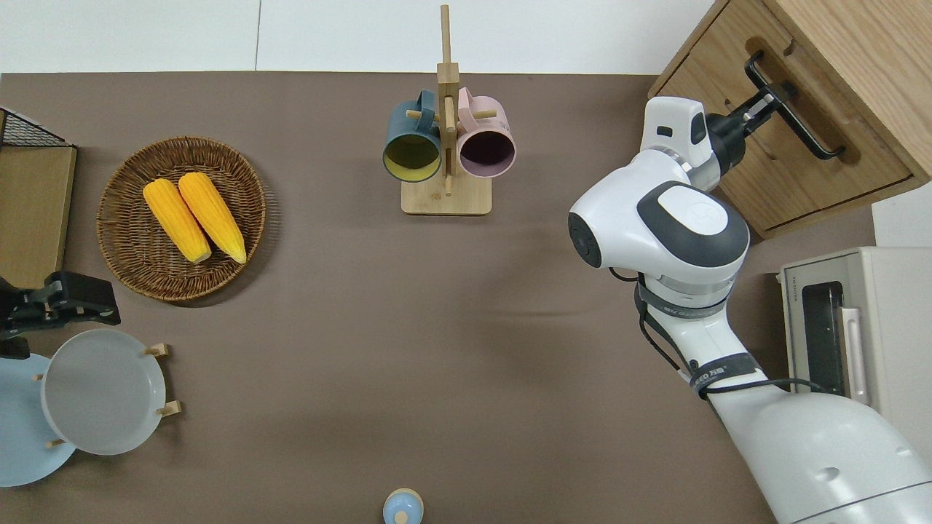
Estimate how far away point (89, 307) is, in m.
0.458
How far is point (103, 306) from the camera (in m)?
0.467
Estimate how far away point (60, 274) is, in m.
0.432
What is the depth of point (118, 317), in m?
0.514
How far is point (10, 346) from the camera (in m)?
0.493
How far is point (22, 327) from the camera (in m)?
0.430
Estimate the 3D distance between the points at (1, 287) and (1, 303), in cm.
1.4
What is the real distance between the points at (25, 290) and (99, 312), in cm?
6.6
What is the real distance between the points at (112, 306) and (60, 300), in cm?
5.1
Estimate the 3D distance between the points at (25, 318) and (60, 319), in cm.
2.5
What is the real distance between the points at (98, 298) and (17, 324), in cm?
6.0
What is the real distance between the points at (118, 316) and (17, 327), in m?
0.090
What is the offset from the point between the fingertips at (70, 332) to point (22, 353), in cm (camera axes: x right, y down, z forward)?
-3.7, 1.9, -1.4
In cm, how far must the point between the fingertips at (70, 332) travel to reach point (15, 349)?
4.5
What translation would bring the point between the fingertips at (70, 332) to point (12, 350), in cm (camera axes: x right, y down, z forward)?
-3.7, 1.4, -2.4
